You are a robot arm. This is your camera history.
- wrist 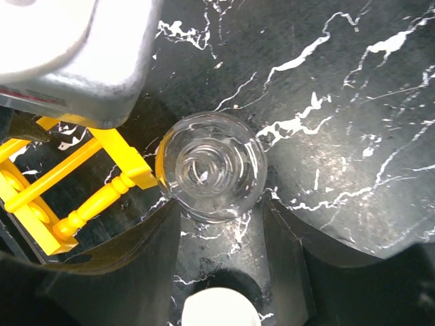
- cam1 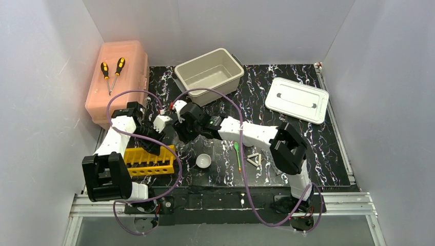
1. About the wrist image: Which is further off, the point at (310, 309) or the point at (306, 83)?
point at (306, 83)
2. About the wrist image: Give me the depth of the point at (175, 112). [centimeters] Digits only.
25.6
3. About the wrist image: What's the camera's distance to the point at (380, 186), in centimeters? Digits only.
22.9
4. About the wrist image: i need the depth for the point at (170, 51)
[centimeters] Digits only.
25.3
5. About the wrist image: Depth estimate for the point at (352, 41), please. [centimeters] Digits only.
22.7
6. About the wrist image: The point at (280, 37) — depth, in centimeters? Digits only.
23.7
